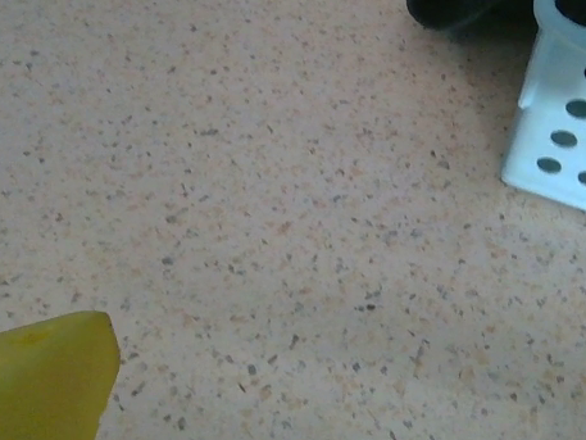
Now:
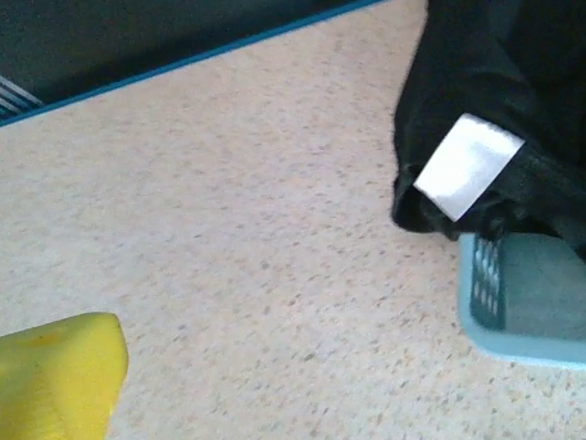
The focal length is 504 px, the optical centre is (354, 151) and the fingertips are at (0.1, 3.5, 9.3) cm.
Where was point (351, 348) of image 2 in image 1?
[276, 140]
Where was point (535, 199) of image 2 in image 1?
out of view
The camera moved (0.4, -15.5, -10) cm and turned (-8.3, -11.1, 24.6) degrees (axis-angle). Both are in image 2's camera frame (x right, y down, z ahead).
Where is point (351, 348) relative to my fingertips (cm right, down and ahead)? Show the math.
In image 1: (276, 140)
Lens distortion: small
Corrected for the turn = (276, 140) rotated by (8.3, 11.1, -24.6) degrees = (358, 82)
Disparity in y = 82 - 348 = -266 px
Pixels from centre = 82 - 151 = -69 px
Depth = (focal length * move down - pixels from centre * move ahead) / disparity = (504 * (-15.5) - (-69) * (-10)) / (-266) = (-7812 - 690) / (-266) = -8502 / (-266) = 32.0 cm
Right of the camera = (x - centre x) * depth / focal length = (351 - 354) * 32.0 / 504 = -0.2 cm
Down from the camera = (y - centre y) * depth / focal length = (348 - 151) * 32.0 / 504 = 12.5 cm
Offset = (right, down, depth) - fingertips = (-0.2, 12.5, 32.0) - (0.1, 3.5, 9.3) = (-0.3, 9.0, 22.7) cm
Between the fingers? no
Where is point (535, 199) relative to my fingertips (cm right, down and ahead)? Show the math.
In image 1: out of view, so can't triangulate
Depth by eye: about 24.0 cm
Right of the camera = (x - centre x) * depth / focal length = (535 - 354) * 24.0 / 504 = 8.6 cm
Down from the camera = (y - centre y) * depth / focal length = (199 - 151) * 24.0 / 504 = 2.3 cm
Offset = (right, down, depth) - fingertips = (8.6, 2.3, 24.0) - (0.1, 3.5, 9.3) = (8.5, -1.2, 14.7) cm
Between the fingers? no
